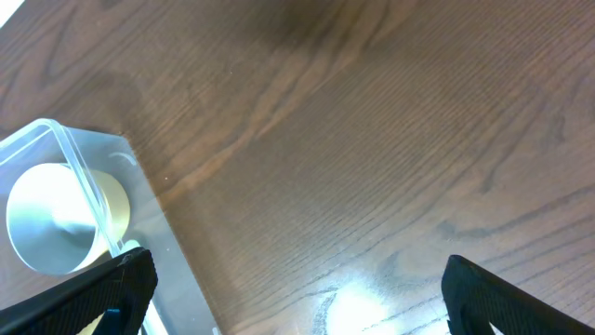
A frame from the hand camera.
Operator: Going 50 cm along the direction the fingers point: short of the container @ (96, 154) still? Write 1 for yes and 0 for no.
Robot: 0
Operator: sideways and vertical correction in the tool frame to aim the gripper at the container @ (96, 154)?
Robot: 8.3 in to the left, 1.9 in down
